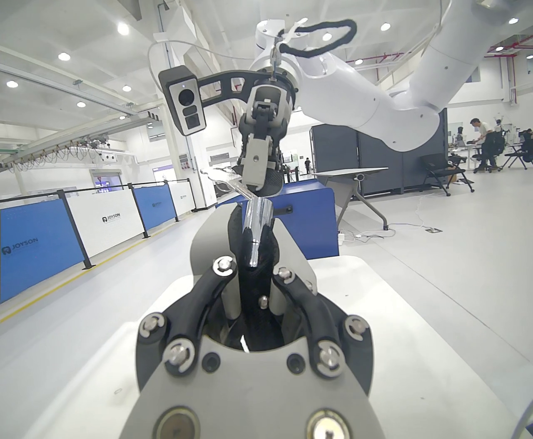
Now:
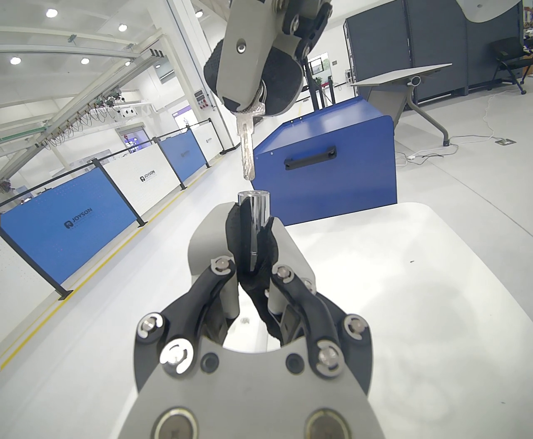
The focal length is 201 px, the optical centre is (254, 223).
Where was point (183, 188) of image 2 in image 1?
[145, 236]
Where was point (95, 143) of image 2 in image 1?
[64, 178]
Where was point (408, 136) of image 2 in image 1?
[355, 219]
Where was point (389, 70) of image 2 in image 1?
[342, 167]
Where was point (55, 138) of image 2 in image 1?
[23, 163]
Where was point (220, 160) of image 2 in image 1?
[190, 217]
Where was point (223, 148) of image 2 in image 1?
[195, 206]
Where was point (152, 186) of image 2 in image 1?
[112, 228]
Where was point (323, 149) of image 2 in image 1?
[282, 205]
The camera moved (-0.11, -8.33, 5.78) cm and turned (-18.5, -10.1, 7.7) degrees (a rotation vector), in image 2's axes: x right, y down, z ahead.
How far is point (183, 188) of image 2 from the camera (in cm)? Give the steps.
In image 1: (145, 236)
Lens distortion: small
Corrected for the turn = (145, 236) rotated by (18.5, 10.1, -7.7) degrees = (184, 183)
Shift in y = 183 - 188 = -5 px, too small to triangulate
Estimated depth ≈ 451.9 cm
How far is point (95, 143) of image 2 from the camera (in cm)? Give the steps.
In image 1: (64, 178)
Lens distortion: too large to triangulate
Estimated depth ≈ 503.4 cm
